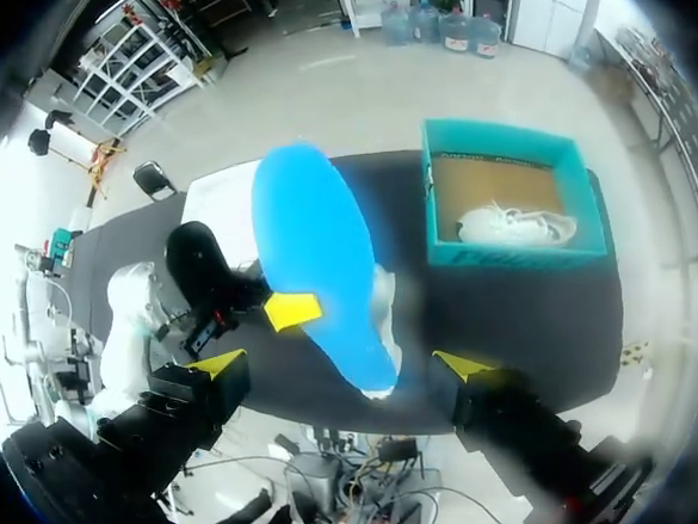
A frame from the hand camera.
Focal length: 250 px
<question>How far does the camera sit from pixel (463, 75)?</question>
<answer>148.3 cm</answer>
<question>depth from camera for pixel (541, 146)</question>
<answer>43.3 cm</answer>
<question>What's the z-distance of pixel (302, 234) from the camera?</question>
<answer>16.3 cm</answer>
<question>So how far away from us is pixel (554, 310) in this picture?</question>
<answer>45.3 cm</answer>
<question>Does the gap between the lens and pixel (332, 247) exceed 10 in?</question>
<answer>no</answer>
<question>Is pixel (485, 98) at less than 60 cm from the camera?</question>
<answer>no</answer>
